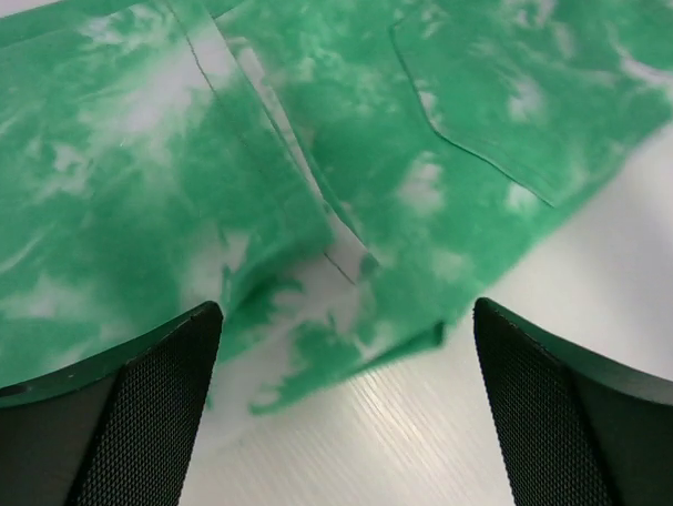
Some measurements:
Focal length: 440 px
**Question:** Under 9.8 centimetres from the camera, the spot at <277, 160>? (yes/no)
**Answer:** No.

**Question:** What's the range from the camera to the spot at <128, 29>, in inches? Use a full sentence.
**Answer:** Relative to the camera, the spot at <128, 29> sits at a depth of 7.4 inches.

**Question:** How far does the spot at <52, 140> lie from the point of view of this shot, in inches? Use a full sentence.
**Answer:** The spot at <52, 140> sits 6.7 inches from the camera.

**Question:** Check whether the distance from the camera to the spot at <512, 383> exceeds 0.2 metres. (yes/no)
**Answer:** No.

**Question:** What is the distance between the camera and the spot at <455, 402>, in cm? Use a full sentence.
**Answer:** The range from the camera to the spot at <455, 402> is 23.4 centimetres.

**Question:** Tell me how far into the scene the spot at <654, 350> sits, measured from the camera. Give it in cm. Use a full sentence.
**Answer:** The distance from the camera to the spot at <654, 350> is 27.2 centimetres.

